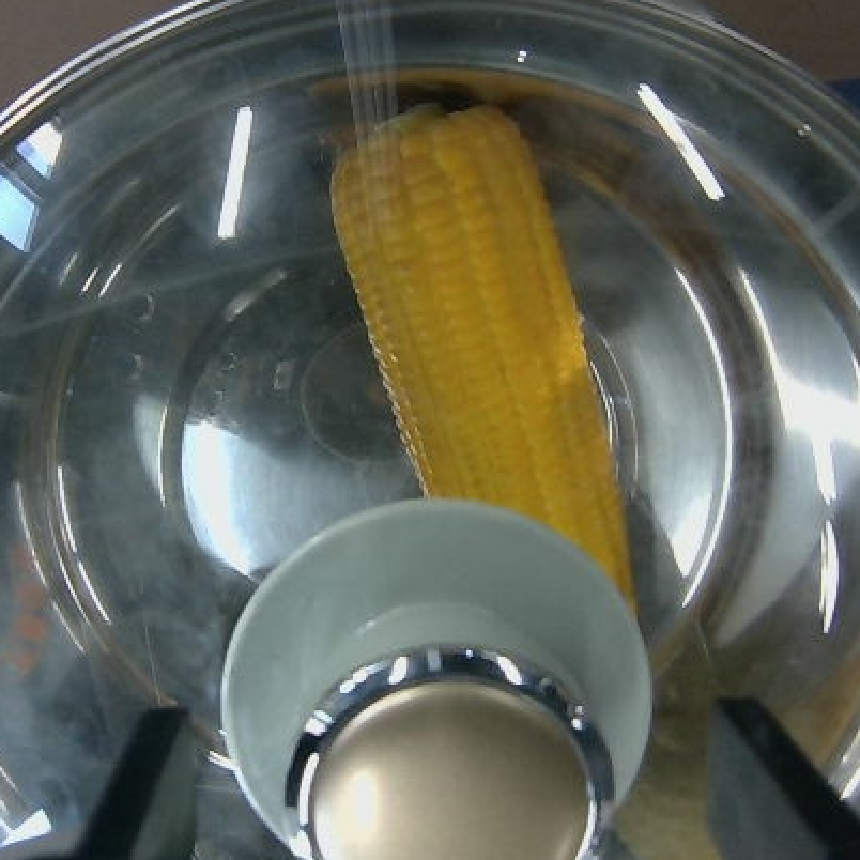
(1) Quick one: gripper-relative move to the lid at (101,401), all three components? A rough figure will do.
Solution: Go 0.08 meters to the left, 0.04 meters up and 0.10 meters forward.
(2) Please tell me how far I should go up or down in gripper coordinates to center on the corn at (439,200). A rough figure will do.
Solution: The TCP, moving up or down in the gripper's own frame to center on the corn at (439,200), needs to go 0.09 meters up.
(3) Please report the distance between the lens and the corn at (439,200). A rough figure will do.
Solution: Roughly 0.21 meters.
